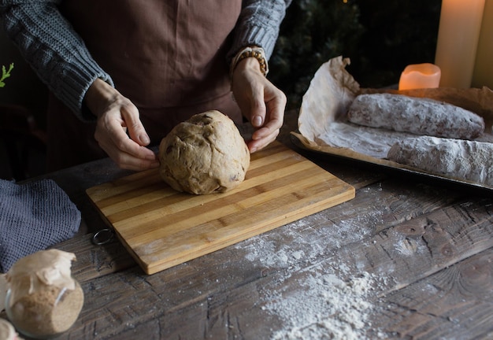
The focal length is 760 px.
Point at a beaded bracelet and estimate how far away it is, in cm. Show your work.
Location: (250, 53)
Edge pixels: (231, 61), (265, 57)
Size in pixels = √((265 − 231)² + (61 − 57)²) = 34 px
Real size ≈ 6.1 cm
Distance from the camera = focal length × real size / size in pixels = 760 × 6.1 / 34 = 136.4 cm
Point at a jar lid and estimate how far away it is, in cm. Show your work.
Location: (41, 272)
Edge pixels: (7, 282), (75, 258)
Size in pixels = √((75 − 7)² + (282 − 258)²) = 72 px
Real size ≈ 8.8 cm
Distance from the camera = focal length × real size / size in pixels = 760 × 8.8 / 72 = 92.9 cm
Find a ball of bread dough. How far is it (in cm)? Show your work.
Location: (204, 155)
Edge pixels: (160, 165), (246, 145)
Size in pixels = √((246 − 160)² + (165 − 145)²) = 88 px
Real size ≈ 13.8 cm
Distance from the camera = focal length × real size / size in pixels = 760 × 13.8 / 88 = 119.2 cm
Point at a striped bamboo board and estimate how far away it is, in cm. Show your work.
Location: (214, 215)
Edge pixels: (113, 227), (351, 186)
Size in pixels = √((351 − 113)² + (227 − 186)²) = 242 px
Real size ≈ 37.3 cm
Distance from the camera = focal length × real size / size in pixels = 760 × 37.3 / 242 = 117.1 cm
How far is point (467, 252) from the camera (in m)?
1.075
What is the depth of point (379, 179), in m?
1.251
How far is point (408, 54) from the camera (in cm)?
199.5
